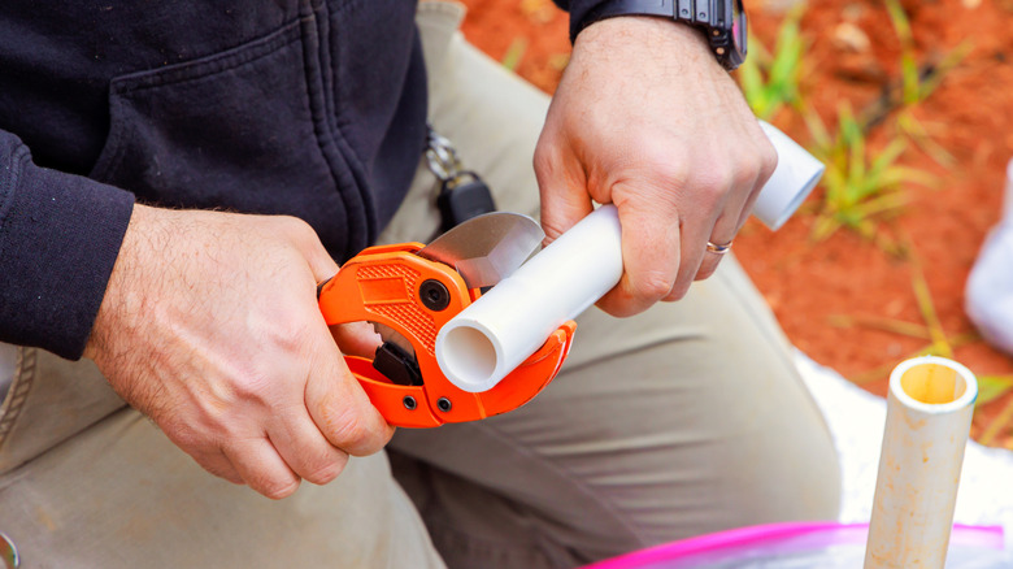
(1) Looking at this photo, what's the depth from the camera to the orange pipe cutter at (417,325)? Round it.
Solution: 0.63 m
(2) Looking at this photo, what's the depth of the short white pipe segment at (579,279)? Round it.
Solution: 0.64 m
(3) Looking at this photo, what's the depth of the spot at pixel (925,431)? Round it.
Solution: 0.57 m
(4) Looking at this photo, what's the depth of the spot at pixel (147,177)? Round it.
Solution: 0.72 m
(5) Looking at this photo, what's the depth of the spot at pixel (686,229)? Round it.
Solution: 0.71 m
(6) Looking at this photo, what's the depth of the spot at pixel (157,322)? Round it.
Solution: 0.64 m
